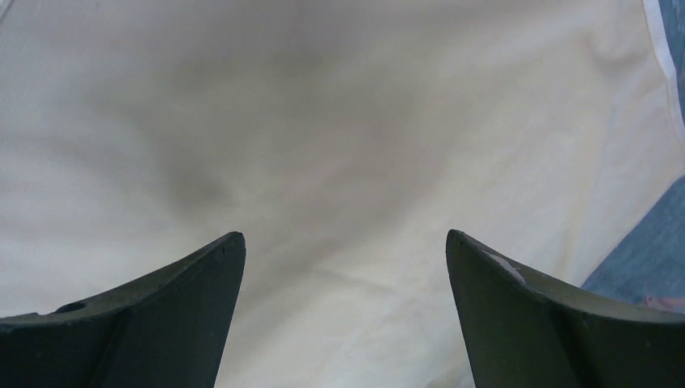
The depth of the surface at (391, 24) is 150 mm.
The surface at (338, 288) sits 218 mm from the camera.
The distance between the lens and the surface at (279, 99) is 146 mm.
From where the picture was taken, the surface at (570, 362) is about 66 mm away.
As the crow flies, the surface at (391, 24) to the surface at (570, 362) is 137 mm.
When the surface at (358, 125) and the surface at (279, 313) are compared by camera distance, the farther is the surface at (279, 313).
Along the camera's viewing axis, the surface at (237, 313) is 193 mm out.
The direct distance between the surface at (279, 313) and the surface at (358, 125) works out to 119 mm.
